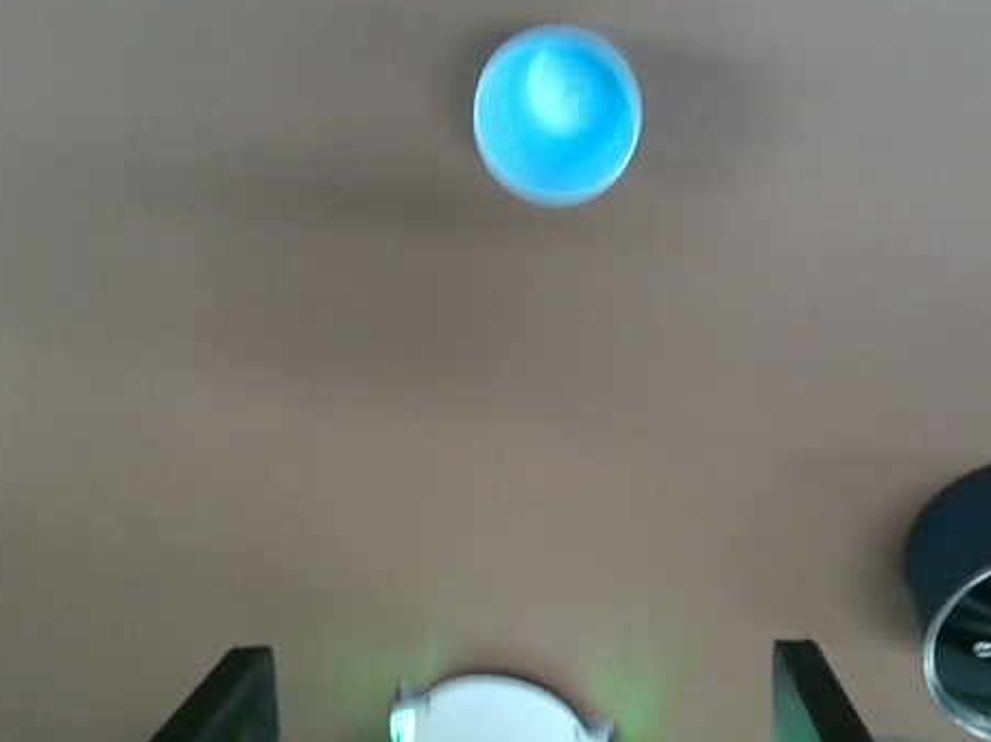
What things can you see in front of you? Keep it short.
A blue round cup-like object, a dark cylindrical container, and gripper parts.
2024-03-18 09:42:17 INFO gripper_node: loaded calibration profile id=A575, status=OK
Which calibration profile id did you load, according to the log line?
Profile A575
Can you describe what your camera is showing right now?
I'm looking down at a plain brownish surface with a bright blue round object near the top, a dark cylindrical container at the right edge, and parts of a gripper along the bottom.
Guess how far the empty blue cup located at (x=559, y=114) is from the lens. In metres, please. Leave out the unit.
0.449
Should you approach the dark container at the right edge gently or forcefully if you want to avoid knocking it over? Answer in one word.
Gently
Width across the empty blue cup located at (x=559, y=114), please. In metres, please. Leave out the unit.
0.085
